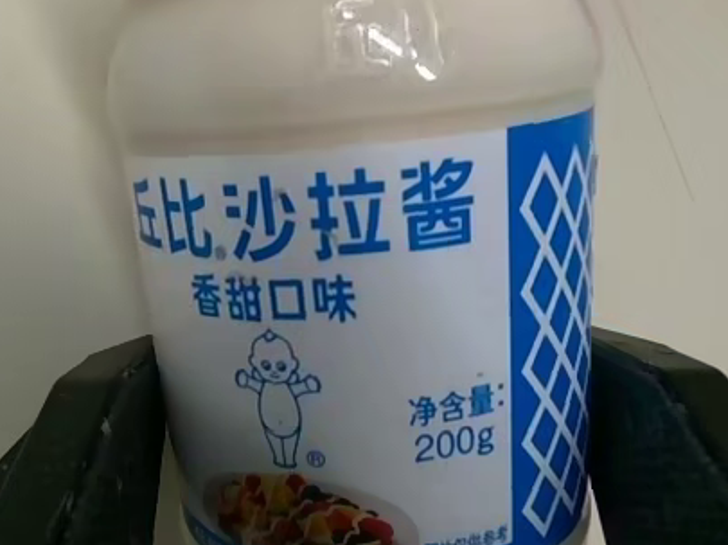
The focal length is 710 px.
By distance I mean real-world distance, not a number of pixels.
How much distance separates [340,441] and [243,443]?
0.036 feet

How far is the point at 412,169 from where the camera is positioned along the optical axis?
0.213 ft

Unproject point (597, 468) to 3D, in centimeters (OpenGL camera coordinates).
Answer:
(2.9, -2.4, -8.9)

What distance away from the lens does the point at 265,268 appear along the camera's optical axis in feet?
0.221

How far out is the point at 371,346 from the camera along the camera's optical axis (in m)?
0.068

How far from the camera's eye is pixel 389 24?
64 millimetres

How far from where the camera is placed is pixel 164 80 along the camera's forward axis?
67 millimetres

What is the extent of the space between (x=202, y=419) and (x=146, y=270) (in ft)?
0.058

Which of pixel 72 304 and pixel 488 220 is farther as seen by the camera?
pixel 72 304

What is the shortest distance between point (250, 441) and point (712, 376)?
0.049m

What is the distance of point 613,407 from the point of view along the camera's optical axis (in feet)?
0.281

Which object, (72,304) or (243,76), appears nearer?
(243,76)

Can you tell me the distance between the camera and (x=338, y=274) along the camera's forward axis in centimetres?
6.6

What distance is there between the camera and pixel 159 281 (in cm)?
7.5

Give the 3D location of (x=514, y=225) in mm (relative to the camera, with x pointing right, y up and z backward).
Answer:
(14, 4, -70)

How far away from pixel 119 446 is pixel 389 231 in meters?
0.036

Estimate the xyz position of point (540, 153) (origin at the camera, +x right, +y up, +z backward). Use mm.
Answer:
(17, 11, -70)

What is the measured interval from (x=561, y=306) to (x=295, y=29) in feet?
0.126

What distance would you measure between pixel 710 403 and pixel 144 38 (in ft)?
0.222

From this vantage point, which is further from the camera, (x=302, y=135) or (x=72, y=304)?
(x=72, y=304)

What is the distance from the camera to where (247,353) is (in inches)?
2.77
